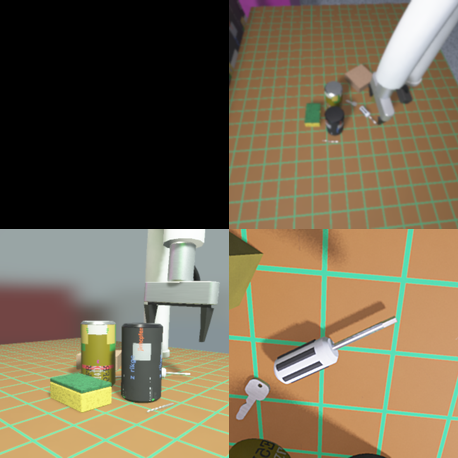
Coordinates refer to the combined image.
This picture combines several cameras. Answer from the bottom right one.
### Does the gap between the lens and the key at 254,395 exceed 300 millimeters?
No.

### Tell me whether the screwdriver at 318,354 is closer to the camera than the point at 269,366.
Yes.

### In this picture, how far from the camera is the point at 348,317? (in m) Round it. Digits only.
0.18

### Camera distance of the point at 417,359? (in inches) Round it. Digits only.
7

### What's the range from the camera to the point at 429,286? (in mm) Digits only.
169

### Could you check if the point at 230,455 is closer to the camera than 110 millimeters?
No.

